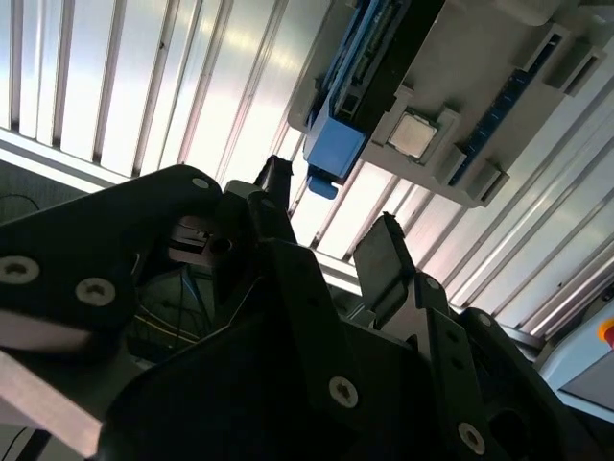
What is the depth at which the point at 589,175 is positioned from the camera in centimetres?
36.2

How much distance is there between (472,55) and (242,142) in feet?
0.70

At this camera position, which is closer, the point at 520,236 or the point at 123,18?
the point at 123,18

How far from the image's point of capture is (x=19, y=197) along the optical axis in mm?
1375

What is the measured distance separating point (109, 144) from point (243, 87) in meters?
0.15

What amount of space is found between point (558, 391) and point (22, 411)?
0.57 m

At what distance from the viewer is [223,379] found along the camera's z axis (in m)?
0.07

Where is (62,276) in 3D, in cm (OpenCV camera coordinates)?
(-4.1, 0.8, 6.3)

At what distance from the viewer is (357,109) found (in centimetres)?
18.9

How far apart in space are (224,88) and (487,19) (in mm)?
222

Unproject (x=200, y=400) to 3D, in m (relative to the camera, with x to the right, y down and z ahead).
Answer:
(-0.017, 0.027, 0.060)

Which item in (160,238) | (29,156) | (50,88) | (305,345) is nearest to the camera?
(305,345)

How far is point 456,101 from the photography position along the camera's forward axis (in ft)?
1.07

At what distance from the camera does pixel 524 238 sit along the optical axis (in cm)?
40.4

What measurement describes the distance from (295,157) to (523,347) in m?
0.38

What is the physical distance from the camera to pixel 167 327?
1598 millimetres

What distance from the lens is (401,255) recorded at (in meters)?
0.13

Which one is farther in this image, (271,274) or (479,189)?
(479,189)

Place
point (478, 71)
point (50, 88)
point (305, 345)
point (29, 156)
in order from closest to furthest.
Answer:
1. point (305, 345)
2. point (478, 71)
3. point (50, 88)
4. point (29, 156)

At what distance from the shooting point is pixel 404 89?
1.025ft

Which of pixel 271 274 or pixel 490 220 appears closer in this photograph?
pixel 271 274

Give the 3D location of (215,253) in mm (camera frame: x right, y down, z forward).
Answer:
(-25, 7, 105)

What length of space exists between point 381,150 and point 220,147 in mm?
153
